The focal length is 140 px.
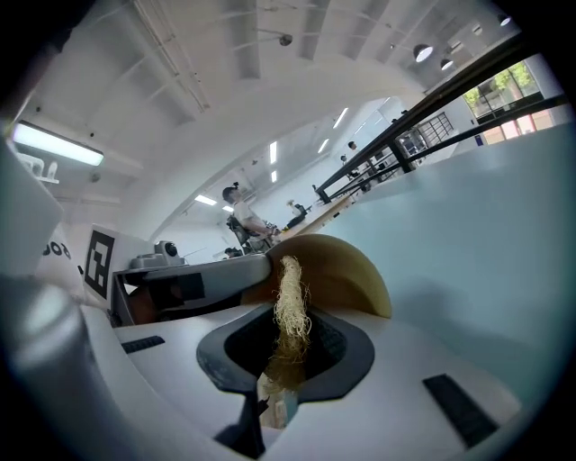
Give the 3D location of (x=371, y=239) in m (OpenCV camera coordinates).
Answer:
(0.199, 0.022, 0.306)

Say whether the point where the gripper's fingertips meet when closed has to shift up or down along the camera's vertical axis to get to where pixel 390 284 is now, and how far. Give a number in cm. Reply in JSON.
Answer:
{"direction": "down", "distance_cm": 2.8}

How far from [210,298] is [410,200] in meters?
0.48

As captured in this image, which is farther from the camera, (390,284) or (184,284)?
(390,284)

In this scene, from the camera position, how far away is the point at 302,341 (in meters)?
0.08

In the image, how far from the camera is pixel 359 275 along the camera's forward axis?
114 mm

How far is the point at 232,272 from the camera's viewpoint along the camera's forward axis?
0.328 feet

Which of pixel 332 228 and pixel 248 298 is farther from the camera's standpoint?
pixel 332 228

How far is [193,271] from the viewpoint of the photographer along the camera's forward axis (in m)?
0.09

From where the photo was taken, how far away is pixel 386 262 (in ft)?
0.70

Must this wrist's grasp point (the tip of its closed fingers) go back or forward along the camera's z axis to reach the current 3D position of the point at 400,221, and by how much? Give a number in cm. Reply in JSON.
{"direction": "forward", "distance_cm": 16.7}

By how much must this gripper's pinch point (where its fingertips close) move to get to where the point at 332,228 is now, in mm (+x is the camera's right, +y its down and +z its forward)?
(194, -66, 481)

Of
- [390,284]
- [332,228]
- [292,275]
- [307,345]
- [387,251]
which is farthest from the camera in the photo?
[332,228]

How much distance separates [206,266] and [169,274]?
28 mm

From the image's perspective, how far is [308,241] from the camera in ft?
0.43

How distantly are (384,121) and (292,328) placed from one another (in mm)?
5791

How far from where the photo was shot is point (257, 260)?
0.11m

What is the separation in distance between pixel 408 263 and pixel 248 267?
0.23 metres

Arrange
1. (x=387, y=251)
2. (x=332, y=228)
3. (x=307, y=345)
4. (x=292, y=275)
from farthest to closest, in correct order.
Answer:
(x=332, y=228) > (x=387, y=251) > (x=292, y=275) > (x=307, y=345)

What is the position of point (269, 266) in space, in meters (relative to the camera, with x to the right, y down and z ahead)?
(-0.018, 0.031, 0.119)

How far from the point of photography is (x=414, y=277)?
147 millimetres

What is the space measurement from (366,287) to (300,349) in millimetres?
77

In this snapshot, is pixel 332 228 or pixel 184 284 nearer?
pixel 184 284

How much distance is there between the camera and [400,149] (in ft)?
2.05

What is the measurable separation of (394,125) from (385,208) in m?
0.59

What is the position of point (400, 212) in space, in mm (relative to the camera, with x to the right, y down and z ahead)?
(292, -48, 304)

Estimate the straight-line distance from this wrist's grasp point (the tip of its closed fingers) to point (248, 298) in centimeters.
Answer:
3.5
